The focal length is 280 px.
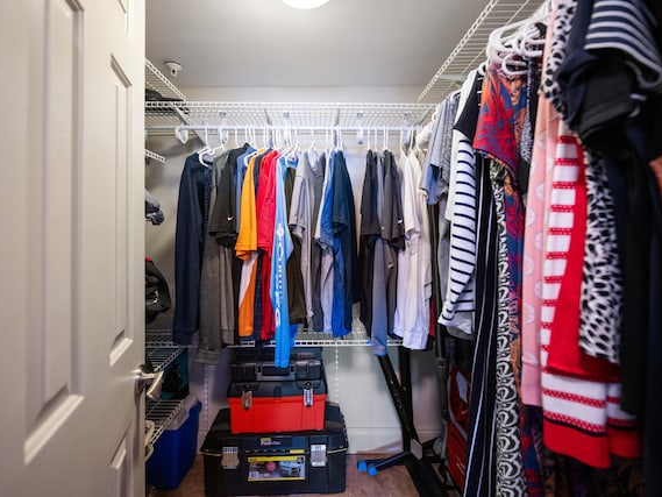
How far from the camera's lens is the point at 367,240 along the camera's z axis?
1.31 meters

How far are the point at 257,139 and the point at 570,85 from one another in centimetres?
156

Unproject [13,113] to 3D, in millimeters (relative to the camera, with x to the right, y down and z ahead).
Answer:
(-363, -154, 320)

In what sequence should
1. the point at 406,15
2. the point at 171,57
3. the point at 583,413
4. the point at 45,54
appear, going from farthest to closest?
1. the point at 171,57
2. the point at 406,15
3. the point at 583,413
4. the point at 45,54

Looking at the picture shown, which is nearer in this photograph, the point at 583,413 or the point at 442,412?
the point at 583,413

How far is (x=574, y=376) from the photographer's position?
18.4 inches

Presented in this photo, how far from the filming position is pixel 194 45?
1.39 metres

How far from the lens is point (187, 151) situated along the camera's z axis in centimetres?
173

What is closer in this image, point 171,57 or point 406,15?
point 406,15

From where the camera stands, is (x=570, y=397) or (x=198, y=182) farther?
(x=198, y=182)

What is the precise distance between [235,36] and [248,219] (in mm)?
884

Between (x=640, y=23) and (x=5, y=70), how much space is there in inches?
30.8

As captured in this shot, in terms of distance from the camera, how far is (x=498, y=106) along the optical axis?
69 cm

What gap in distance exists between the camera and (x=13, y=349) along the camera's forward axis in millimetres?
320

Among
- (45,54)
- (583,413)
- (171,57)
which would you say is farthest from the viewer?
(171,57)

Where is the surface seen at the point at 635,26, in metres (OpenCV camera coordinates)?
(0.40, -0.29, 0.38)

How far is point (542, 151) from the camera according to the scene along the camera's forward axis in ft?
1.85

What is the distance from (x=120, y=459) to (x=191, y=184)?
104 centimetres

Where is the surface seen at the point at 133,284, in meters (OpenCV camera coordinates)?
(-0.48, 0.09, 0.69)

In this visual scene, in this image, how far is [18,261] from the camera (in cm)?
33

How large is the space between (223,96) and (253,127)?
532 millimetres

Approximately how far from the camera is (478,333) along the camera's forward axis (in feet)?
2.36

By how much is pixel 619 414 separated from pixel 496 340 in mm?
256
